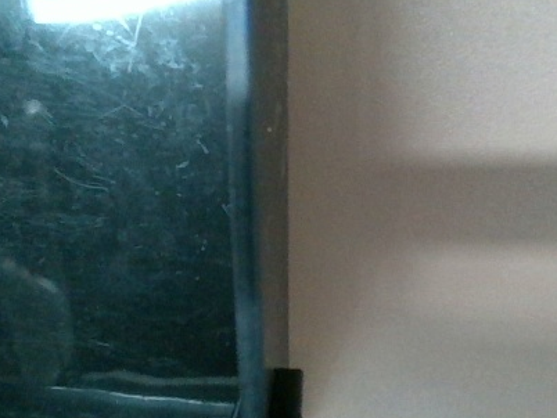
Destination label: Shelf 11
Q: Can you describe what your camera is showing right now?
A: A scuffed, dark glossy panel with a raised edge fills the left side, next to a plain, pale greyish-beige surface with soft shadows on the right.
Q: Which of the wall at pixel (247, 222) or the surface at (201, 100) is the shorter distance from the camera?
A: the wall at pixel (247, 222)
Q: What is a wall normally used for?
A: A wall is normally used to enclose or divide a space.
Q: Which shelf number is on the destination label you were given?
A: Shelf 11
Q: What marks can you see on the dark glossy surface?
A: It is covered in fine scratches, smudges and pale specks.
